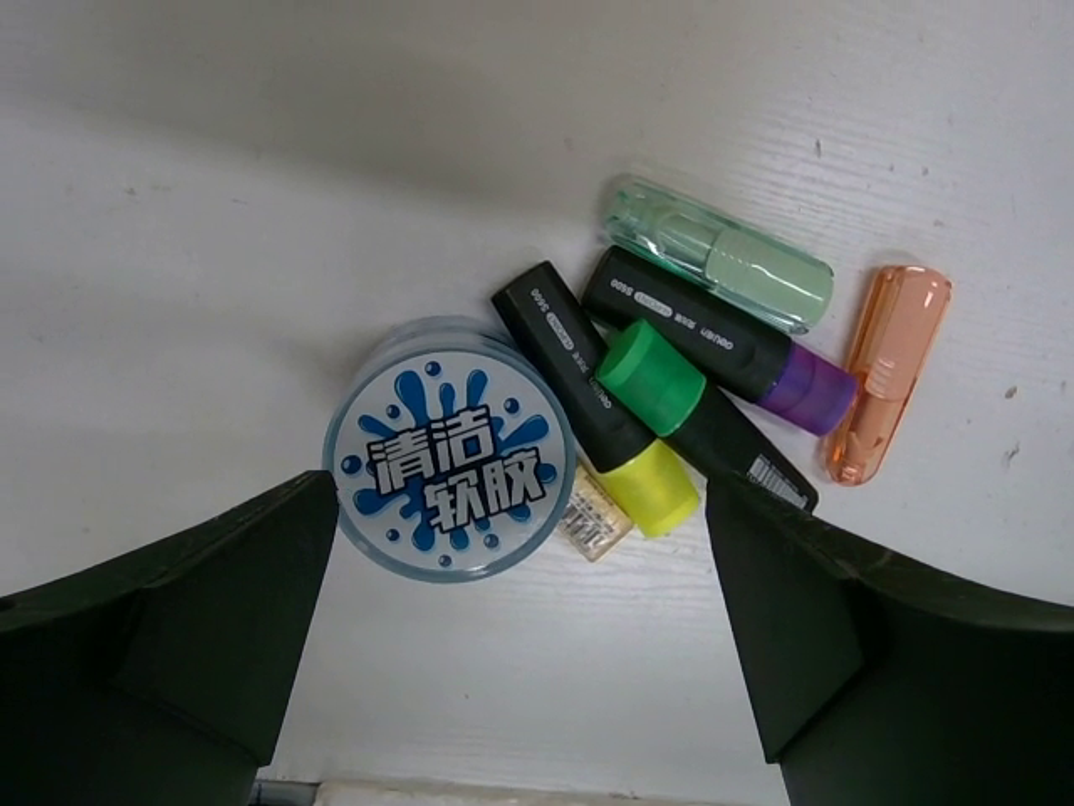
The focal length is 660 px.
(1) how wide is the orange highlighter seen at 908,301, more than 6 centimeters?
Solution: No
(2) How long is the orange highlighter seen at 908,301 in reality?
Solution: Approximately 83 millimeters
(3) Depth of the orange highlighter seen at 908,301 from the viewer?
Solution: Approximately 235 millimeters
